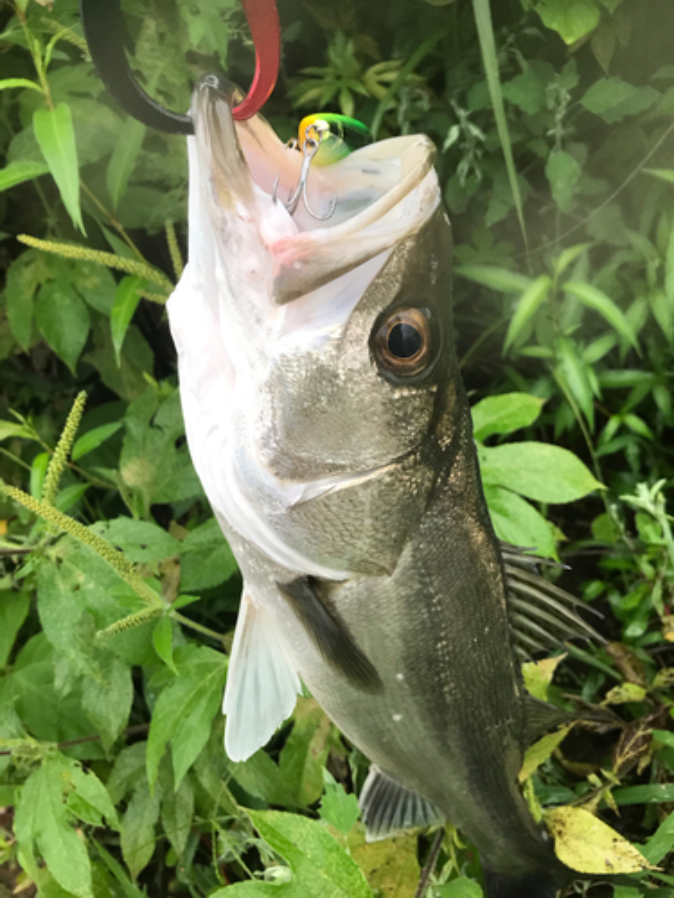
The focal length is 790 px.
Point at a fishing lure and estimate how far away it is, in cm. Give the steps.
Pixel: (322, 151)
Edge pixels: (290, 212), (344, 115)
Size in the image = √((344 − 290)² + (212 − 115)²) = 111 px
Real size ≈ 3.5 cm
Distance from the camera = focal length × real size / size in the image = 790 × 3.5 / 111 = 24.9 cm
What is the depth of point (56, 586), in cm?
38.3
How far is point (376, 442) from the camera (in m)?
0.28
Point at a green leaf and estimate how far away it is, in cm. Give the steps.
Pixel: (186, 710)
Edge pixels: (151, 785), (209, 649)
Size in the image = √((209 − 151)² + (785 − 649)²) = 148 px
Real size ≈ 7.5 cm
Distance from the camera = focal length × real size / size in the image = 790 × 7.5 / 148 = 40.0 cm
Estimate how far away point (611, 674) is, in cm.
56.0
